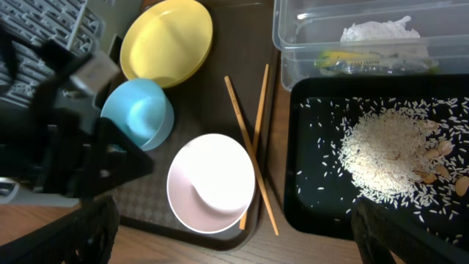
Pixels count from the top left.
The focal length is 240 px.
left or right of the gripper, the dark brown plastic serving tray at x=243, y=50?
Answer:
Right
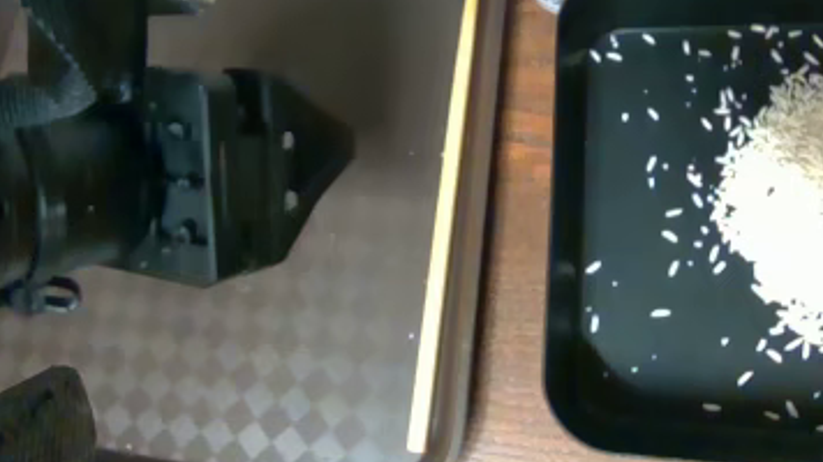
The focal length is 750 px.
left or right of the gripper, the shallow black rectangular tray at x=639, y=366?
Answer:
Right
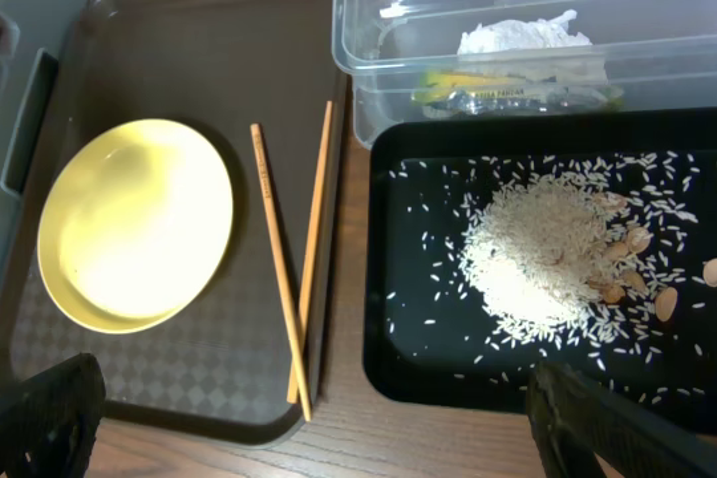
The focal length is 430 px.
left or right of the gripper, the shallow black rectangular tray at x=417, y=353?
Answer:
Right
